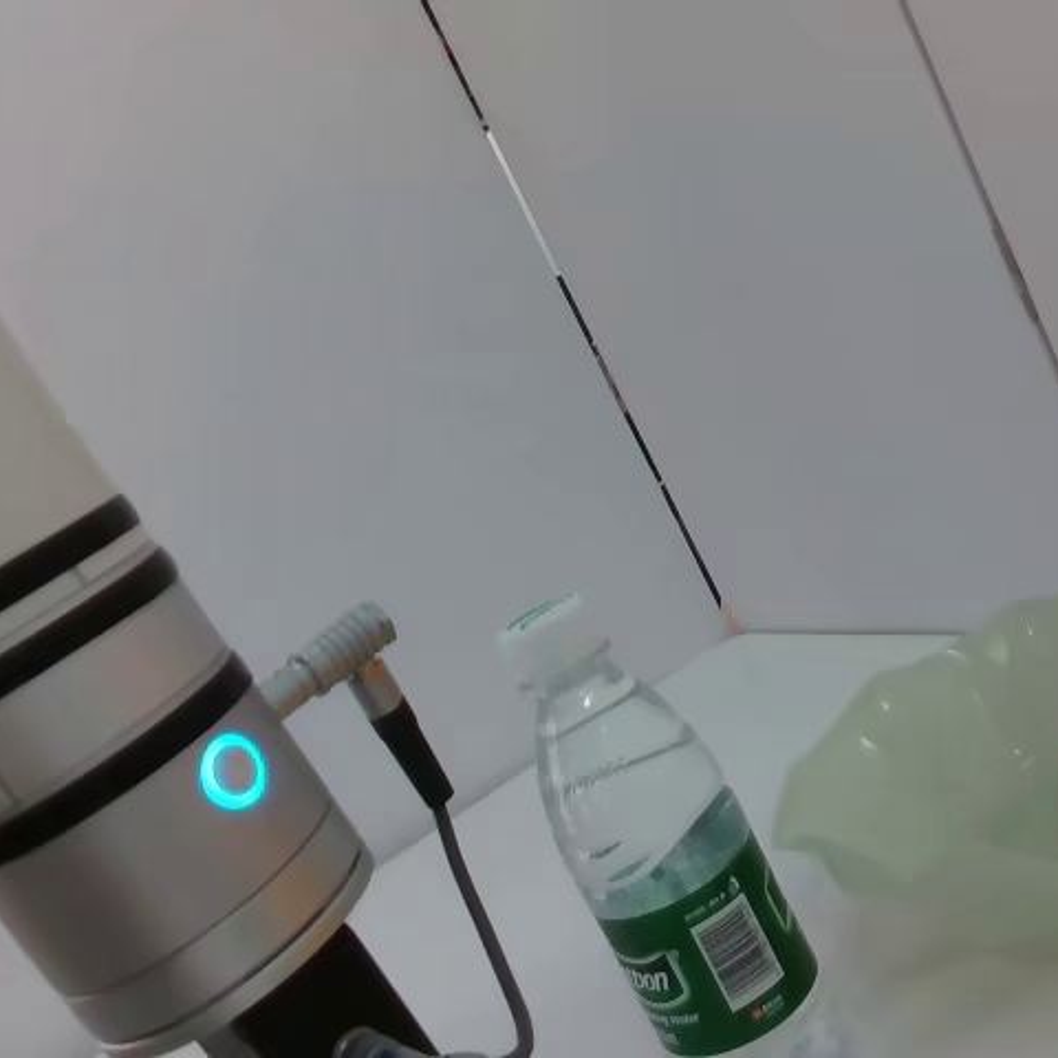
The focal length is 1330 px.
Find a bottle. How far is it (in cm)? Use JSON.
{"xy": [664, 871], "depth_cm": 41.8}
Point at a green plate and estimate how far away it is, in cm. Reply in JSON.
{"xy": [984, 772], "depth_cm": 55.2}
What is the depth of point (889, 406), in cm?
71.6
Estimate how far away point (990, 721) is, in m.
0.56
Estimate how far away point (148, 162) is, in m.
0.82
